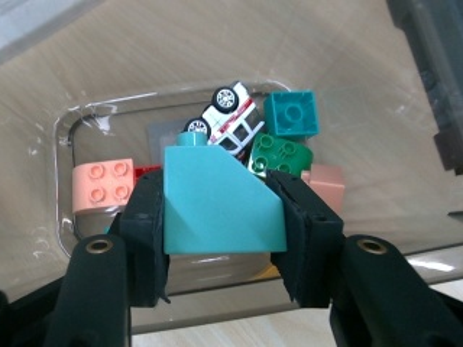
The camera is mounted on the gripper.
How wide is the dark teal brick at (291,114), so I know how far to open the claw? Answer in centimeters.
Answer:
About 3.6 centimeters
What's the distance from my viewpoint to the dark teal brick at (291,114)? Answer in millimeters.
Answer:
About 225 millimeters
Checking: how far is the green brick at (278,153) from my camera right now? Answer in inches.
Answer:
About 8.6 inches
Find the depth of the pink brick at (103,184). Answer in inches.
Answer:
About 8.3 inches
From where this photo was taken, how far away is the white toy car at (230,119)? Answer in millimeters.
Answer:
About 203 millimeters
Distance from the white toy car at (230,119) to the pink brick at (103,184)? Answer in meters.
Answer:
About 0.095 meters
